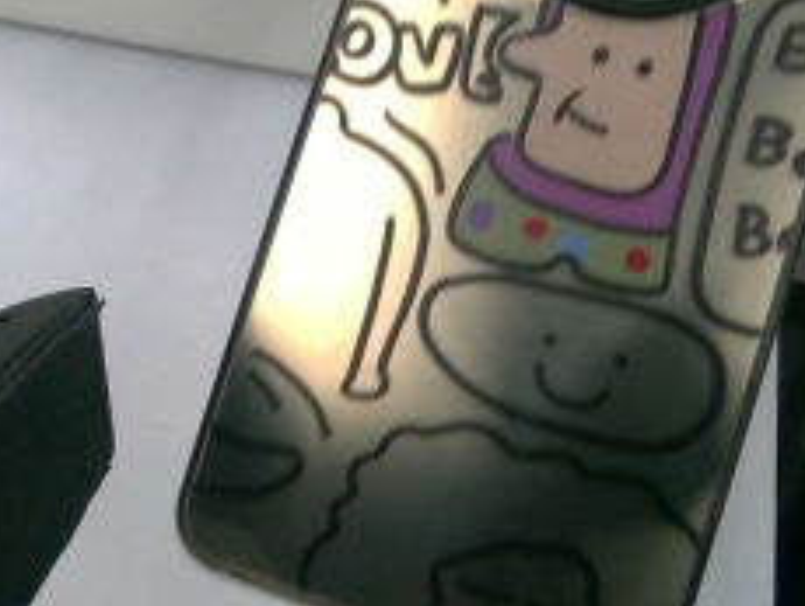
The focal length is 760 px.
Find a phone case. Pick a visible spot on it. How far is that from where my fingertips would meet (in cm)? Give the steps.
Where the fingertips would meet: at (447, 316), depth ~ 11.2 cm
Phone case: at (463, 467), depth ~ 11.4 cm
Ahead = object depth - fingertip depth = 11.4 - 11.2 = 0.2 cm
Right of the fingertips ~ 0.3 cm
Down from the fingertips ~ 2.3 cm
Straight-line distance = sqrt(ahead**2 + right**2 + down**2) = sqrt(0.2**2 + 0.3**2 + 2.3**2) = 2.3 cm
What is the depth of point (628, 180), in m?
0.116
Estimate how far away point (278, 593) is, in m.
0.117
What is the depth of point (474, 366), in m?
0.116
